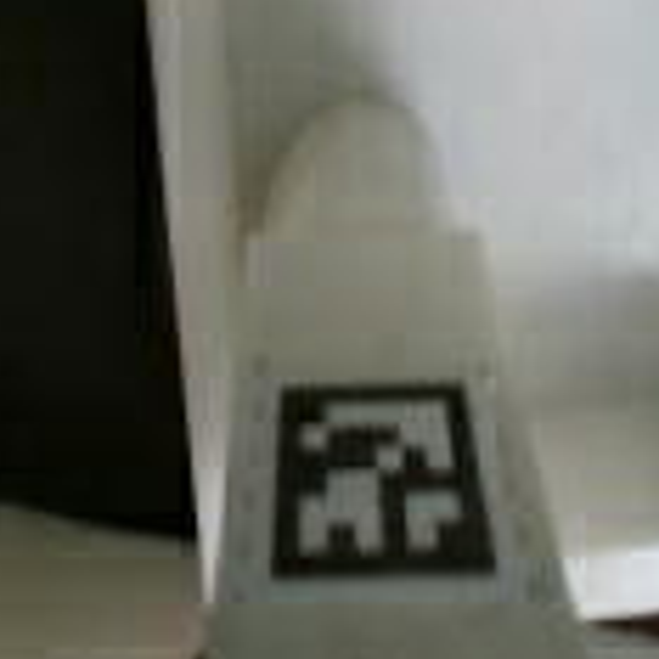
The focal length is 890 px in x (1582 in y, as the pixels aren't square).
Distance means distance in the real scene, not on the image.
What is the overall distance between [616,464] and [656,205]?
25mm

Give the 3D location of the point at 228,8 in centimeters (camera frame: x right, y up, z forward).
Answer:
(-1.6, 2.8, 13.8)

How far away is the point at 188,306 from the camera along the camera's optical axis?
126 mm

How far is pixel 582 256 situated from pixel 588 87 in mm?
16

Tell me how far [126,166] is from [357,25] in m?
0.040

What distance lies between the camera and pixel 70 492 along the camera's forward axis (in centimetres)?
15.9

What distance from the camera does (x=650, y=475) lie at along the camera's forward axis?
14.6 cm

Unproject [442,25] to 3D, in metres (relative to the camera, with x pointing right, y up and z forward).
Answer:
(0.018, 0.027, 0.138)

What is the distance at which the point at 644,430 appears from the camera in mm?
152

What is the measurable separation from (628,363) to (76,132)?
3.74 inches

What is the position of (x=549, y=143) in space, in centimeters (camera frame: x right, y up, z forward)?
(3.5, 1.7, 14.3)

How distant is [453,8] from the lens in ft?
0.452

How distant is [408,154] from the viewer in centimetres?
13.8

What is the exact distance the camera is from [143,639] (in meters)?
0.146

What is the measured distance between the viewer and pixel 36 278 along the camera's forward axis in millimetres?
150

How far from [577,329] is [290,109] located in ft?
0.174

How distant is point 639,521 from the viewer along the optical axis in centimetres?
14.2
